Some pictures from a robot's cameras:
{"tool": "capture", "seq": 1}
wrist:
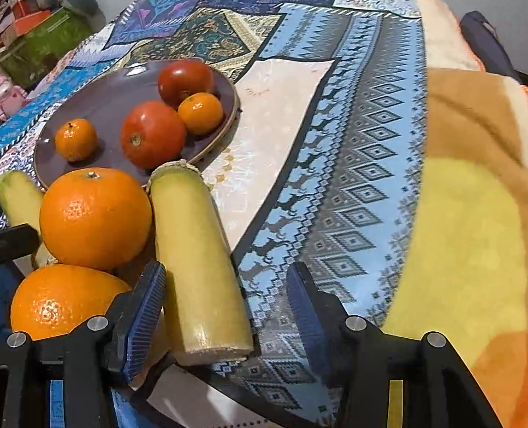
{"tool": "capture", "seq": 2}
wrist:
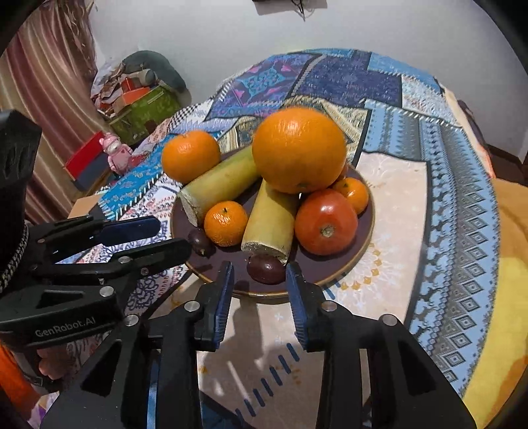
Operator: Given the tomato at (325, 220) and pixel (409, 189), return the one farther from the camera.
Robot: pixel (409, 189)
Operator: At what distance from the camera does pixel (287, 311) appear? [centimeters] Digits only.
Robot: 13.3
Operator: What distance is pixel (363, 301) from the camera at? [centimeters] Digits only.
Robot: 12.3
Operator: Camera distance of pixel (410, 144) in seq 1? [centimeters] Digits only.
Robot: 15.5
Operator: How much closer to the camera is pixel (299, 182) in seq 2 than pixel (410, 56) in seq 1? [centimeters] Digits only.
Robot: 6.7
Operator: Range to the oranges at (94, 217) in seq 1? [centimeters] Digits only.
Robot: 11.1
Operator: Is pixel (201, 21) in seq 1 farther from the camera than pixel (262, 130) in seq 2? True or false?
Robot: true
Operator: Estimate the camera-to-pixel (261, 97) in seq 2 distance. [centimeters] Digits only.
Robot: 37.8
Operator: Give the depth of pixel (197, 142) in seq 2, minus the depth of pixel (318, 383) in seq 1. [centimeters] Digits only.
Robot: 7.4
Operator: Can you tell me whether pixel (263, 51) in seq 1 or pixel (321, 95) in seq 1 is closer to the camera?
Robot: pixel (321, 95) in seq 1
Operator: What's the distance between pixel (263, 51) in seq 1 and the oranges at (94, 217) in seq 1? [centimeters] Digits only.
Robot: 26.0
